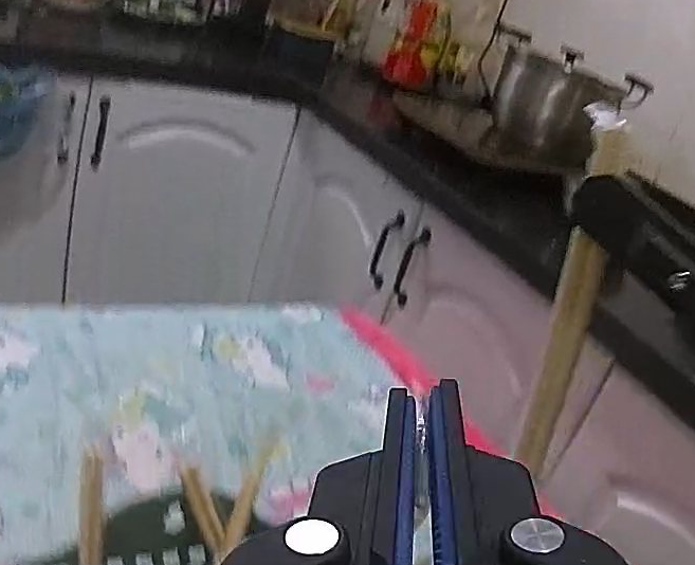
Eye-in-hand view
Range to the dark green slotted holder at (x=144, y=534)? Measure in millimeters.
I'd say 296 millimeters.
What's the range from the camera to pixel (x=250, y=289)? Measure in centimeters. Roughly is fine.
It's about 140 centimeters away.
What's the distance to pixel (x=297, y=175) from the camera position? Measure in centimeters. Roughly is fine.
126 centimeters or so.
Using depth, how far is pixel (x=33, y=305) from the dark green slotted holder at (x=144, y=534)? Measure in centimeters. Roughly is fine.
Close to 105 centimeters.
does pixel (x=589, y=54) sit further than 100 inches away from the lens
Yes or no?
No.
